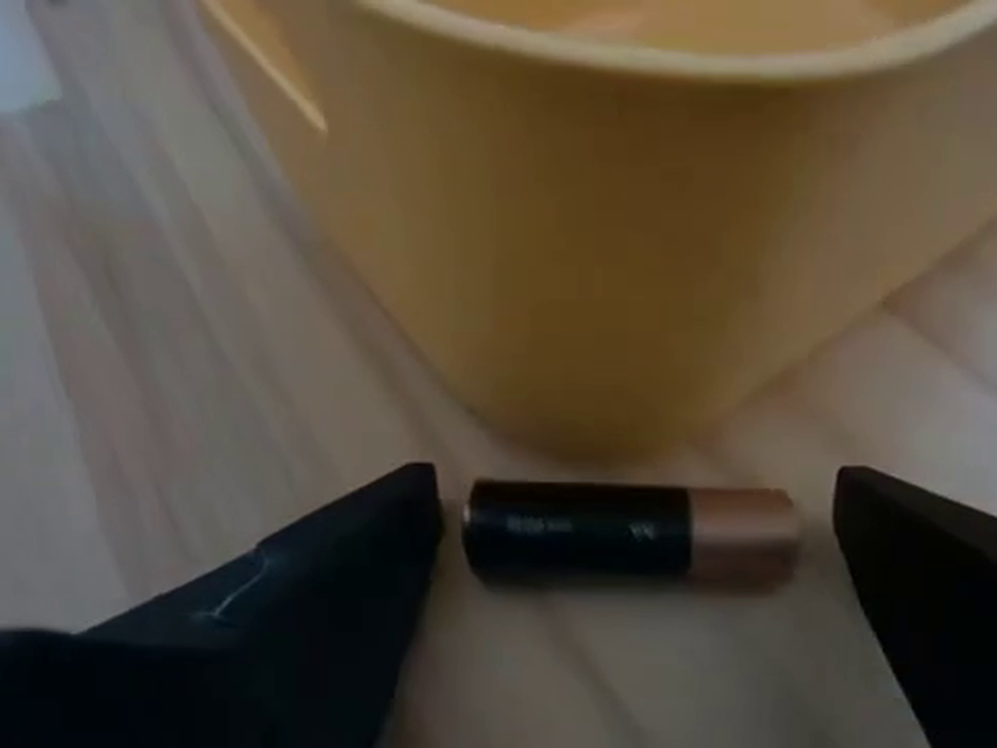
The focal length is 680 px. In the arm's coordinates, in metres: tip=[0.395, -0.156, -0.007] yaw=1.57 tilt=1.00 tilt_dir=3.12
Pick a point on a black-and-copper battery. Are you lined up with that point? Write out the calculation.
Black-and-copper battery: pixel (632, 532)
Spot straight below the gripper: (630, 493)
Offset right in the picture ≈ 0.000 m
Offset up in the picture ≈ -0.010 m
Picture right, in the arm's axes = (cos(yaw), sin(yaw)) = (cos(1.57), sin(1.57)) = (0.001, 1.000)
Picture up, in the arm's axes = (-sin(yaw), cos(yaw)) = (-1.000, 0.001)
Move = offset right · picture right + offset up · picture up = 0.000 · (0.001, 1.000) + (-0.010) · (-1.000, 0.001) = (0.010, 0.000) m
New position = tip + move = (0.395, -0.156) + (0.010, 0.000) = (0.405, -0.156) m
Distance to move = √(0.010² + 0.000²) = 0.010 m
Lined up (within 0.02 m)? 0.010 < 0.02, so yes
